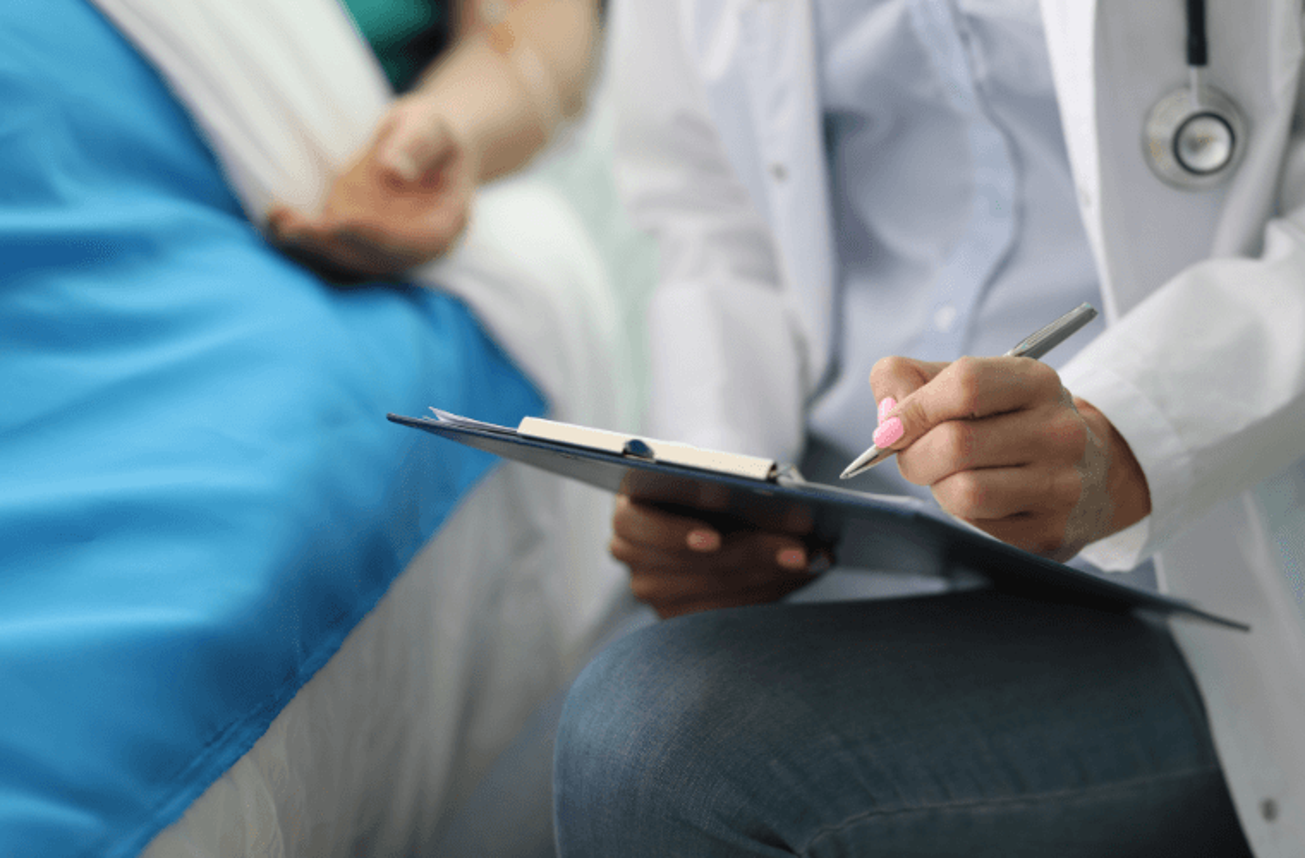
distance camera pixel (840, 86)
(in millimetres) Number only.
739
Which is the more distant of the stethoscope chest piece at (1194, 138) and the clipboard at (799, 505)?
stethoscope chest piece
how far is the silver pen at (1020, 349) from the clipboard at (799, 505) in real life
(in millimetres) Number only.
102
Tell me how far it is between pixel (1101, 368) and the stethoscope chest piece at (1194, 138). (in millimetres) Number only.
128
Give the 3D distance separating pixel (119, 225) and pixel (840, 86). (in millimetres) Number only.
407
